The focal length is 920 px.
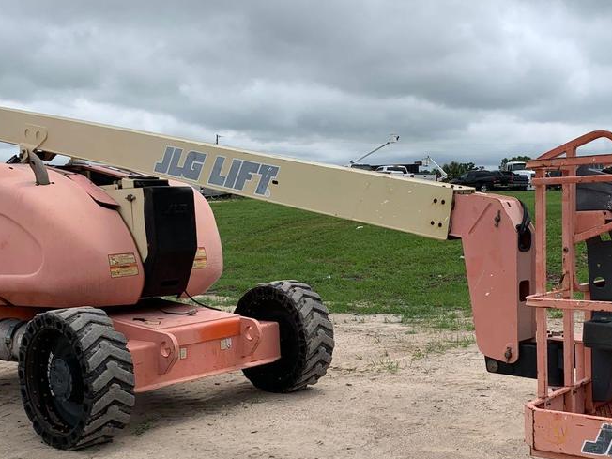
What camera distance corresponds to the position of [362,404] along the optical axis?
25.0 feet

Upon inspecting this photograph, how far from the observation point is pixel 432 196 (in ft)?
16.6

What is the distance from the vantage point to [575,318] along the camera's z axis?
475 inches

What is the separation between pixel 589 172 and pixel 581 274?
39.4 feet

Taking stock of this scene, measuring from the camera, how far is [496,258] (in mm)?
4668

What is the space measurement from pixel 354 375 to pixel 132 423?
237 cm

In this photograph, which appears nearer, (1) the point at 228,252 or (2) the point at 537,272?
(2) the point at 537,272

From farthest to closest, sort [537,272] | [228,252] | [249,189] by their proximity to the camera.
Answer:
[228,252]
[249,189]
[537,272]

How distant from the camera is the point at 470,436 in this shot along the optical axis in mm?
6482

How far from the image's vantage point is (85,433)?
6.41 metres

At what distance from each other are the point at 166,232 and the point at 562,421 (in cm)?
430

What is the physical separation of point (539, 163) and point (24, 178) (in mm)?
4752

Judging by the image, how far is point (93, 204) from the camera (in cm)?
752

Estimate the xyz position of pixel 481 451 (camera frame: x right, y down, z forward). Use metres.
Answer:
(1.19, 1.51, 6.10)

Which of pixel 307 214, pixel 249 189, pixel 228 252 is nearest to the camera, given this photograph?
pixel 249 189

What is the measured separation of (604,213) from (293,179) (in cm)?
217

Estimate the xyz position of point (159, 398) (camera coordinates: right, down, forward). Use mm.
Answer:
(-1324, 1528, 8316)

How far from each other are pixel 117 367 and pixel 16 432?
1.43 meters

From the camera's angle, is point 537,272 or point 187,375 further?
point 187,375

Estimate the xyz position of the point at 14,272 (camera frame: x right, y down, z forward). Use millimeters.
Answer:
(-2302, 349, 7441)

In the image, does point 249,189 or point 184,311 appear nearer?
point 249,189

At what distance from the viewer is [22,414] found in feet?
26.0

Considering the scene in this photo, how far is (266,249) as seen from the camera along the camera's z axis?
75.1 ft
